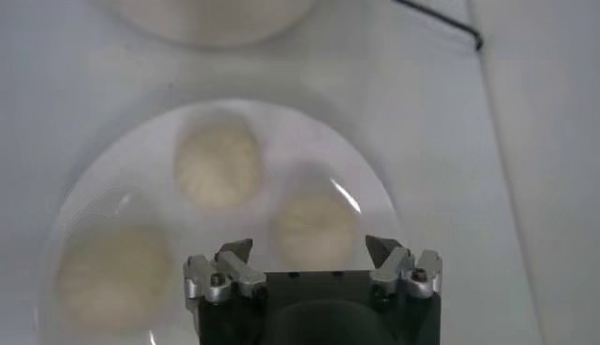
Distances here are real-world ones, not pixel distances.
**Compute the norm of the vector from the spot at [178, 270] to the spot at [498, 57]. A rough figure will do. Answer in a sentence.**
The distance separating the spot at [178, 270] and the spot at [498, 57] is roughly 46 cm.

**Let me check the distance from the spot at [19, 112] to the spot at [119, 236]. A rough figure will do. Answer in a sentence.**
The actual distance between the spot at [19, 112] and the spot at [119, 236] is close to 16 cm.

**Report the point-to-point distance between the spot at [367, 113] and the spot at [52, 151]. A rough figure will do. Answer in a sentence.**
The distance of the spot at [367, 113] from the spot at [52, 151] is about 32 cm.

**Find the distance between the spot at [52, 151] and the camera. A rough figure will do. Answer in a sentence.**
Seen from the camera, the spot at [52, 151] lies at a depth of 29 cm.

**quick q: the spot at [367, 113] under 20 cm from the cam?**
no

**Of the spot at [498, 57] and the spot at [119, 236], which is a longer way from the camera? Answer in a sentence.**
As for the spot at [498, 57] and the spot at [119, 236], the farther away is the spot at [498, 57].

